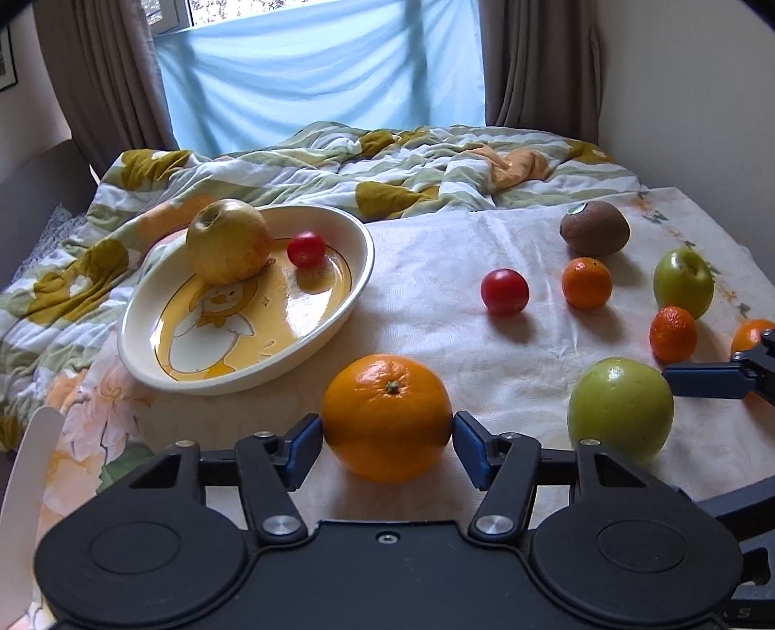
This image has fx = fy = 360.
In terms of real-world dimensions, which object is larger, the small red fruit at column 504, row 290 or the kiwi?
(A) the kiwi
(B) the small red fruit
Answer:
A
Looking from the small red fruit at column 504, row 290 in the image, is the green apple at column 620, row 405 up or down?
(A) up
(B) down
Answer:
B
Taking the big orange at column 386, row 412 as the fixed target, in which direction, right or left, must the small red fruit at column 504, row 290 travel within the frame?
(A) left
(B) right
Answer:
A
If the big orange at column 386, row 412 were picked up and set down at the kiwi, which way would it have moved across the image: left or right?
(A) left
(B) right
Answer:
B
On the screen, to get to the green apple, which vertical direction does the kiwi need to take?
(A) down
(B) up
Answer:
A
